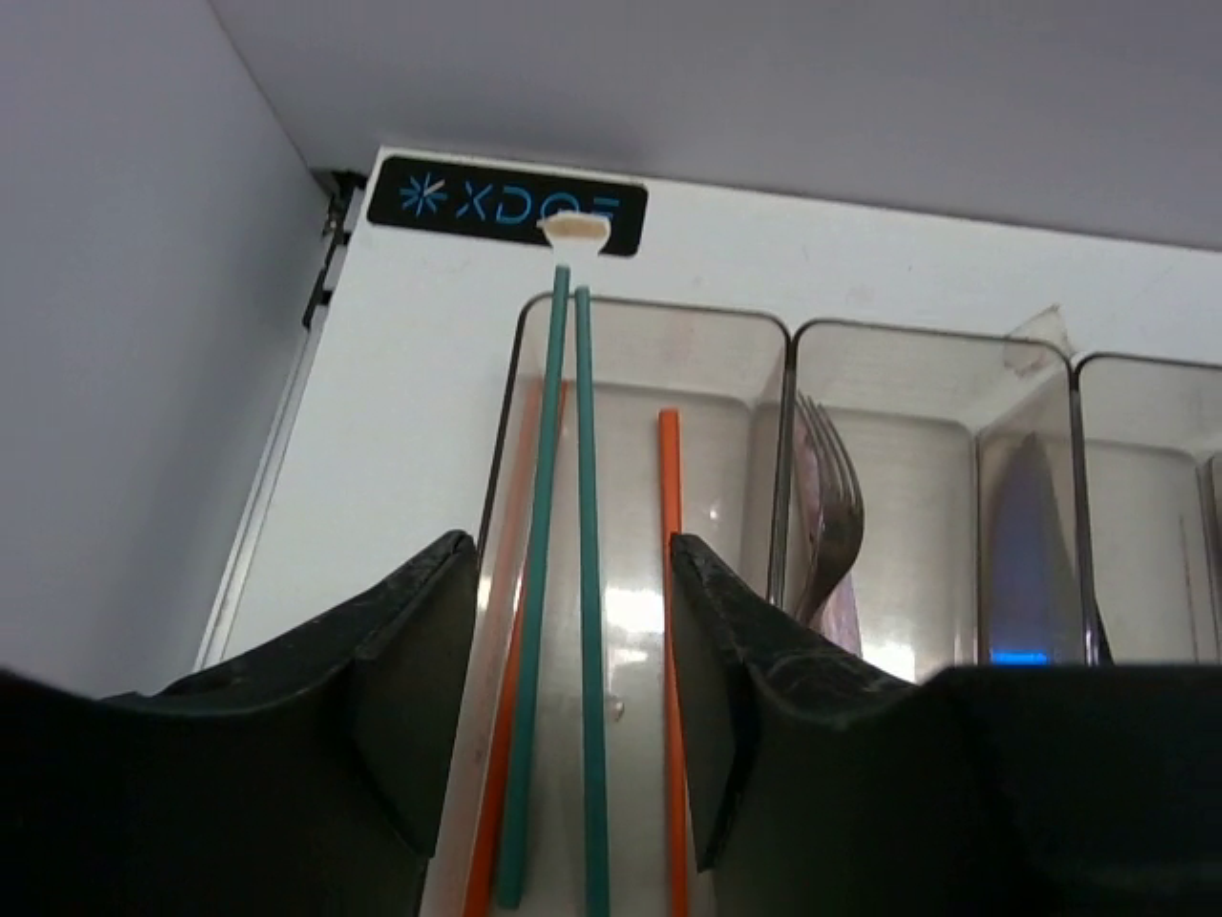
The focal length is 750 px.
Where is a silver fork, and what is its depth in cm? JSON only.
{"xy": [842, 507], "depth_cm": 24.7}
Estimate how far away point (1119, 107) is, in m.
0.234
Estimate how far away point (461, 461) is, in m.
0.267
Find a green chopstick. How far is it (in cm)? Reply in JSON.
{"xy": [510, 868], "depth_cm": 22.2}
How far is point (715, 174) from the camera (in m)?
0.293
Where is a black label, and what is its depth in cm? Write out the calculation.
Pixel: (455, 199)
Edges: (375, 190), (643, 221)
Span in pixels = √((643 − 375)² + (221 − 190)²) = 270 px
Real span ≈ 10.9 cm
Depth = focal length × real span / span in pixels = 750 × 10.9 / 270 = 30.3 cm
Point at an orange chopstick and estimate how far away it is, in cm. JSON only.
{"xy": [669, 419], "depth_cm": 26.5}
